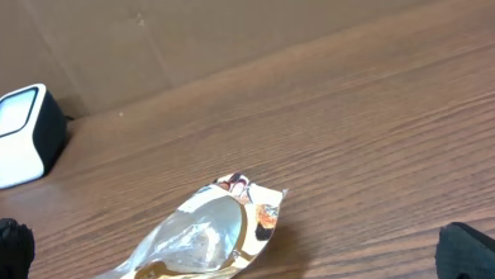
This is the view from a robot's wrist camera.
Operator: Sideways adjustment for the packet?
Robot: 2.2 cm to the left.
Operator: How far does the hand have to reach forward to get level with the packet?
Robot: 13.7 cm.
